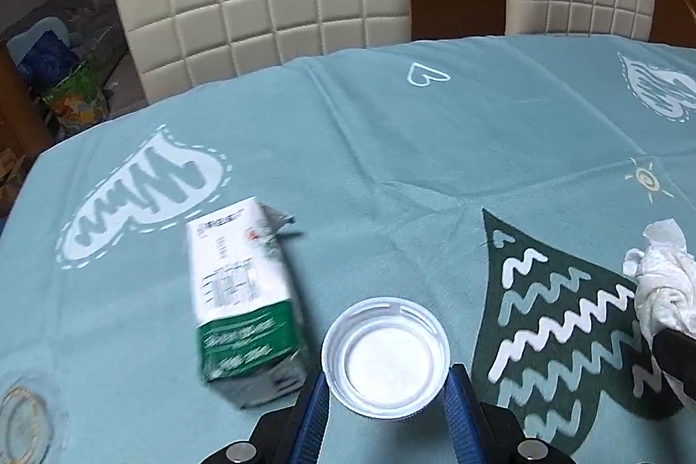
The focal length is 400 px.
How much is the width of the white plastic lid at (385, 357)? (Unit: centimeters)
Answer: Approximately 4.1 centimeters.
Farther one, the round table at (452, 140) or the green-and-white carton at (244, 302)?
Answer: The round table.
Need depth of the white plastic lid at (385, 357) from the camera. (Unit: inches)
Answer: Approximately 5.0 inches.
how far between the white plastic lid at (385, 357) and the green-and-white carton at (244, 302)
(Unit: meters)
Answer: Approximately 0.079 meters.
